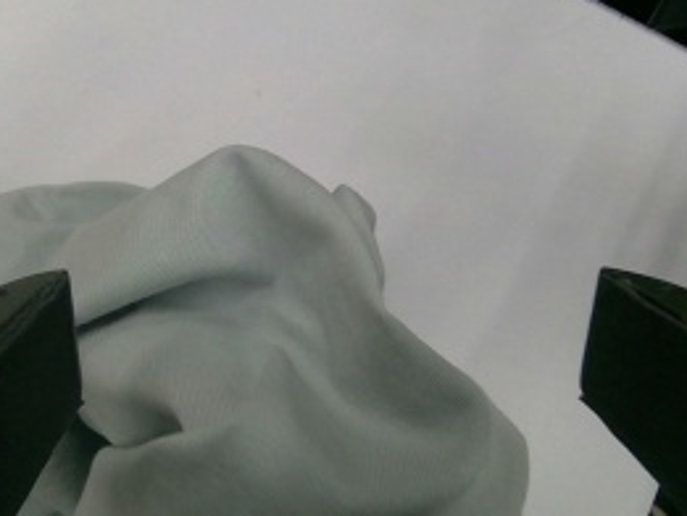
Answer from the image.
Who's farther from the camera here, the surface at (x=519, y=117) or the surface at (x=617, y=446)?
The surface at (x=519, y=117)
Who's farther from the camera here, the surface at (x=543, y=298) or the surface at (x=30, y=351)?
The surface at (x=543, y=298)
Who's farther from the camera here, the surface at (x=422, y=17) or the surface at (x=611, y=404)?
The surface at (x=422, y=17)
